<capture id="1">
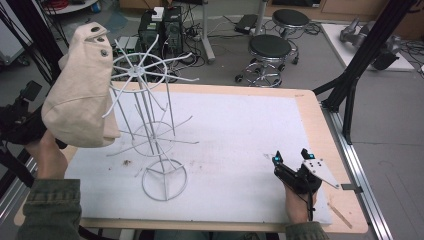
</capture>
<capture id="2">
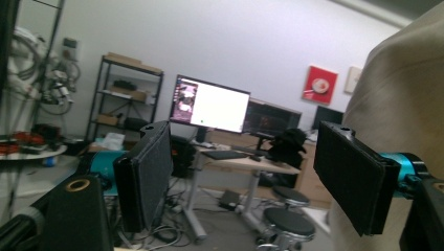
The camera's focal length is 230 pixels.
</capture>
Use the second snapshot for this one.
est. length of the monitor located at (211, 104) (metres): 0.6
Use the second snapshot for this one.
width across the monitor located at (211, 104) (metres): 0.3
